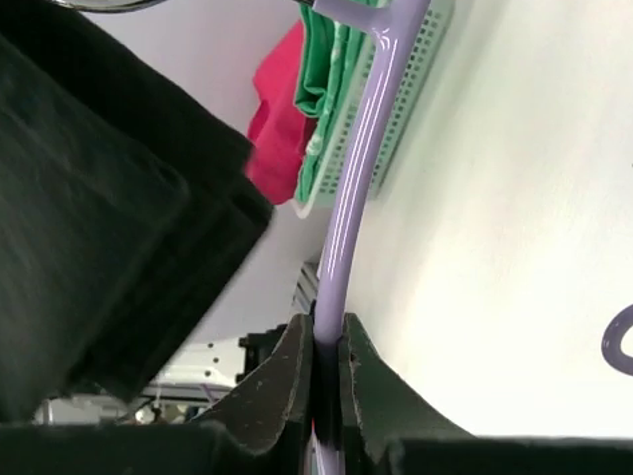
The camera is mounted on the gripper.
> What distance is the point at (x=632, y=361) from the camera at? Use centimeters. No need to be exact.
32 cm
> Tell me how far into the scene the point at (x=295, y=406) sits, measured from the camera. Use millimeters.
86 mm
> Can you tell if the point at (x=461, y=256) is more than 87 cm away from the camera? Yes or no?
No
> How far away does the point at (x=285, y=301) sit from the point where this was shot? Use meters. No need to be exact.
1.02 m
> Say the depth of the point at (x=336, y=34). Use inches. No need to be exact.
22 in
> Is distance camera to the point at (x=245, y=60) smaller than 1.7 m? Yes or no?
Yes
